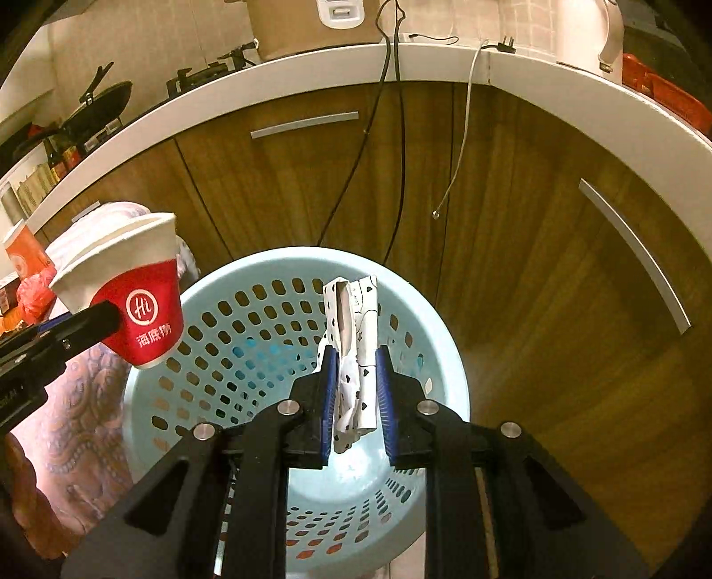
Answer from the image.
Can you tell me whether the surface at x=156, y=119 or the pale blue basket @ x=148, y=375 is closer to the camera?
the pale blue basket @ x=148, y=375
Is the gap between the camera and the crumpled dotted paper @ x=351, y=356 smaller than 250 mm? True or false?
true
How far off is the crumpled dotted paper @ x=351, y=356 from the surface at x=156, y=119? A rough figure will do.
412 mm
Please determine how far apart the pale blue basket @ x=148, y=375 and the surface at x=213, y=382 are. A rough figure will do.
89 mm
